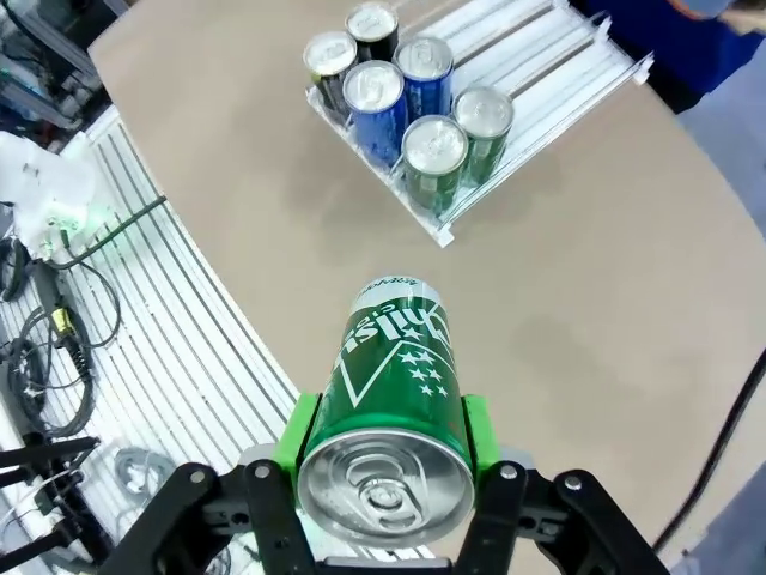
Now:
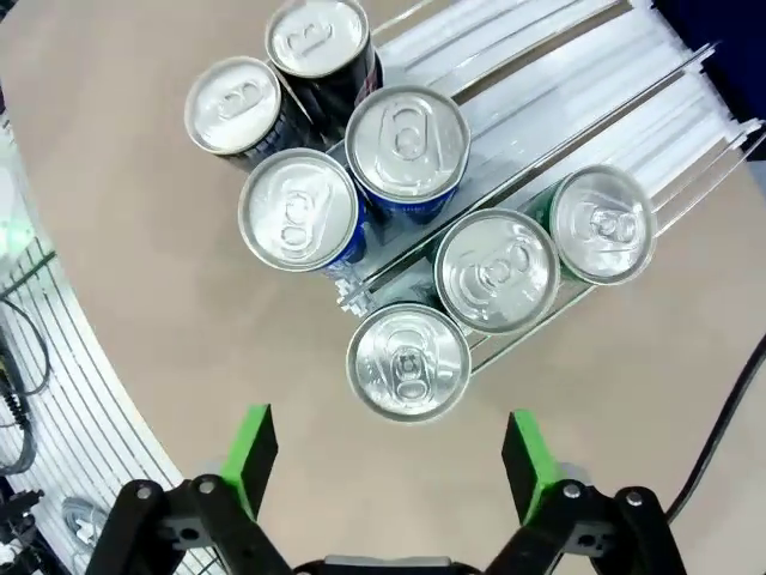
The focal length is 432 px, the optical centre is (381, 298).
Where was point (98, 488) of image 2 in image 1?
[156, 431]
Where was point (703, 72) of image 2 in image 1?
[609, 39]
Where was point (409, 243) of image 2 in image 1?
hidden
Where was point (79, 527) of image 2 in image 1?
[130, 478]
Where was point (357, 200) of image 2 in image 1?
[402, 81]
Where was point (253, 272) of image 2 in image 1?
[323, 181]
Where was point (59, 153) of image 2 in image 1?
[165, 123]
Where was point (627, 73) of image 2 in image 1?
[554, 47]
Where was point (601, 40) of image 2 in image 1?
[534, 29]
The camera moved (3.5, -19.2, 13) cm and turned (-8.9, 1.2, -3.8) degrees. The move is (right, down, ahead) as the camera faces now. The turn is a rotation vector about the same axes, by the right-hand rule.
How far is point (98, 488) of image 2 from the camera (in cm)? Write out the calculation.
In image 1: (156, 431)
Lens distortion: too large to triangulate
Depth ≈ 50.9 cm
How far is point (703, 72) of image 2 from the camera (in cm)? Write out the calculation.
In image 1: (609, 39)
Lens distortion: too large to triangulate
Depth ≈ 27.1 cm
